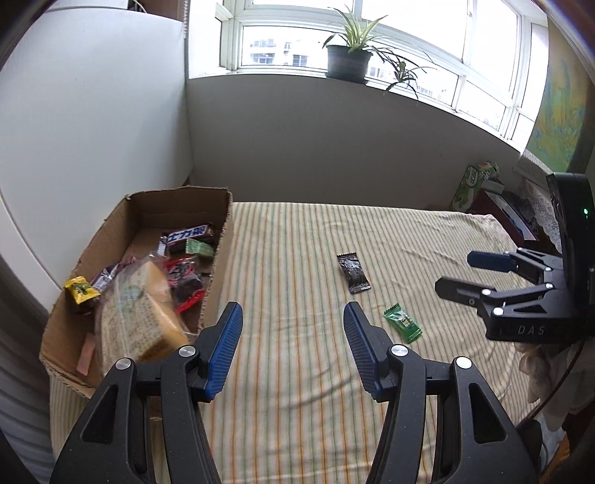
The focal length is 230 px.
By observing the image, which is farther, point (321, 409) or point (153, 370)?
point (321, 409)

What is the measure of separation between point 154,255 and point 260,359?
0.456 feet

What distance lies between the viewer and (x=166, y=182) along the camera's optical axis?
513 millimetres

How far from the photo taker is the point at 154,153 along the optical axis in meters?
0.429

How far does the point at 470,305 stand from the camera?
12.3 cm

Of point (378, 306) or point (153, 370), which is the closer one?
point (153, 370)

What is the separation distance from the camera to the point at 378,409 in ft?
0.516

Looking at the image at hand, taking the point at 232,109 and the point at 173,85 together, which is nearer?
the point at 173,85

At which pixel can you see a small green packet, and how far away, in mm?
(201, 248), 252 mm

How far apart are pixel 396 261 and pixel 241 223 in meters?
0.224

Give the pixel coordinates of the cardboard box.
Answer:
(219, 261)

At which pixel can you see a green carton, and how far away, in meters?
[469,183], 0.744 meters

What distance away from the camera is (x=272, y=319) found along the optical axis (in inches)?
8.70

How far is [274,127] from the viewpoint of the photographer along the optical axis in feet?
2.098

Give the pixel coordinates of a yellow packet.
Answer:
[81,289]

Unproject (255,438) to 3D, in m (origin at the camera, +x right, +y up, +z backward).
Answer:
(-0.030, -0.154, -0.135)

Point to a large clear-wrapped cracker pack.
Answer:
(140, 309)

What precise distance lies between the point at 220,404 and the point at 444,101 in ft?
6.436

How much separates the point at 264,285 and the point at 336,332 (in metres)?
0.093

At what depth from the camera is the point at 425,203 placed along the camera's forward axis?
2.872 feet

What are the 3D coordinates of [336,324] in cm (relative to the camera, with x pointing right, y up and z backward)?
(4.4, -7.9, -22.3)

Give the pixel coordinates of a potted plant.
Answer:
[350, 60]

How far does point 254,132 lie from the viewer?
64.6 centimetres
